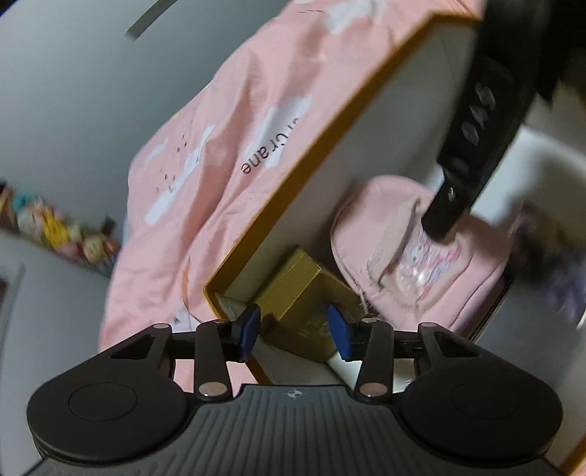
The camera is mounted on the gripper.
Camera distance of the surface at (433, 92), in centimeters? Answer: I'd estimate 17.5 cm.
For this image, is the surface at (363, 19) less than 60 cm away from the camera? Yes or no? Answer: Yes.
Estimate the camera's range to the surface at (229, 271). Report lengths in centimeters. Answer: Depth: 18.3 cm.
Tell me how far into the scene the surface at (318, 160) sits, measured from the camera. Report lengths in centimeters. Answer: I'd say 16.7 cm.
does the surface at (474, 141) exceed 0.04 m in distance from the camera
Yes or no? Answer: Yes.
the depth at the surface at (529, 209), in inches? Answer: Depth: 5.5 in.
